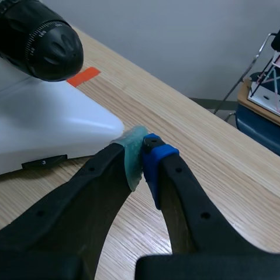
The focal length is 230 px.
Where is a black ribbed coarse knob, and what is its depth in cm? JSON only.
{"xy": [17, 31], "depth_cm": 16.0}
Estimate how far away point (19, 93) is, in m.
0.23
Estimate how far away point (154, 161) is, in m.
0.10
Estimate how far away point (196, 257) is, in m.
0.04
